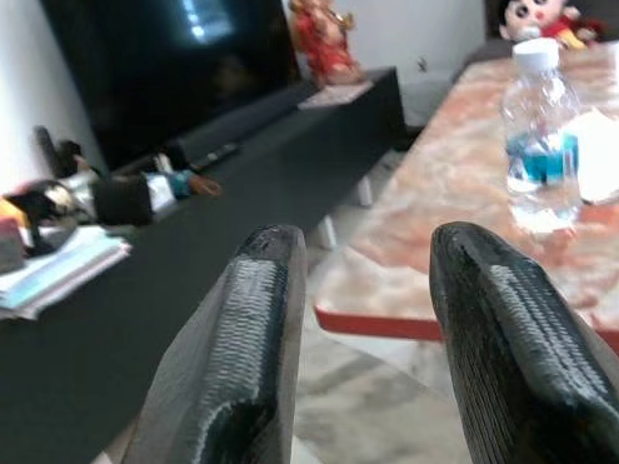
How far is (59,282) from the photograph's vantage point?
34.59 inches

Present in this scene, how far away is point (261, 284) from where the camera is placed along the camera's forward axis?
0.068m

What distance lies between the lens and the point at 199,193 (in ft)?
3.875

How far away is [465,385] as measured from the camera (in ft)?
0.259

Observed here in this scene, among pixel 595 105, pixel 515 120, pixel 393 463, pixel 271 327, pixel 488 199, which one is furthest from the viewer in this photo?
pixel 393 463

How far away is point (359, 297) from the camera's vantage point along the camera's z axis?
0.376 m

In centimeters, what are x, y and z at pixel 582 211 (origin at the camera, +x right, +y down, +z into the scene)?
(22.9, -1.7, 41.6)

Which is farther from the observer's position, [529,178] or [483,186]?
[483,186]

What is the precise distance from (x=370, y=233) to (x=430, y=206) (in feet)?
0.231

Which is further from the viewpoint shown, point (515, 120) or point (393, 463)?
point (393, 463)

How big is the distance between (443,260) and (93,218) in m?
1.193

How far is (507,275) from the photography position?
0.070 m

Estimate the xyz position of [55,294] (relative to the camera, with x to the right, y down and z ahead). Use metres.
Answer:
(-0.424, 0.104, 0.873)

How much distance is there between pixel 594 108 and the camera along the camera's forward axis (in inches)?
26.37

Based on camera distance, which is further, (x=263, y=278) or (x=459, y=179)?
(x=459, y=179)

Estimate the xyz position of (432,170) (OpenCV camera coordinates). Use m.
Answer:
(0.141, -0.070, 0.576)

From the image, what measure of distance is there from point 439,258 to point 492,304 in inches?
1.11

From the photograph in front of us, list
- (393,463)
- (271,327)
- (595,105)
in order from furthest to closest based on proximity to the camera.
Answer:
1. (393,463)
2. (595,105)
3. (271,327)

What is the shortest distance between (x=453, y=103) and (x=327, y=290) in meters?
0.569

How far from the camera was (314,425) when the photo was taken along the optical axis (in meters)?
1.221

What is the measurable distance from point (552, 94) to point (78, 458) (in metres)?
0.984

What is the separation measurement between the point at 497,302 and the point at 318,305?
317mm

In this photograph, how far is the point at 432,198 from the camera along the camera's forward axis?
1.661 feet
